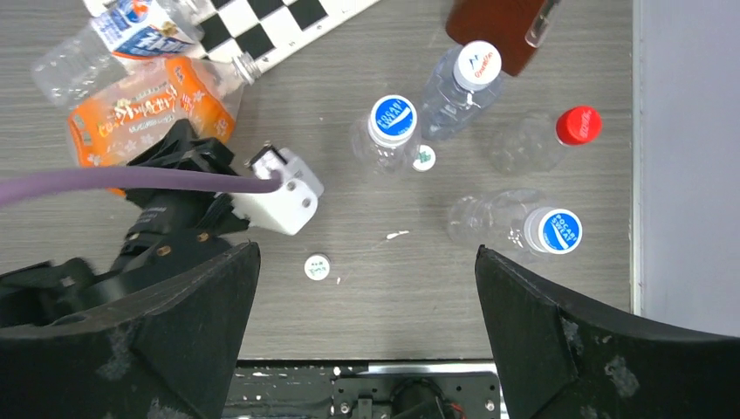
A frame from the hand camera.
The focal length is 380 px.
Can you estimate how wide the white bottle cap at [476, 70] actually is? In meters, please. No need to be exact. 0.04 m
Measure the white bottle cap at [476, 70] to the orange bottle at [178, 87], straight line. In meters, please. No need to be exact. 0.28 m
When you look at this photo, can you tell me which of the two, the white bottle cap at [476, 70] or the orange bottle at [178, 87], is positioned farther away from the camera that took it? the orange bottle
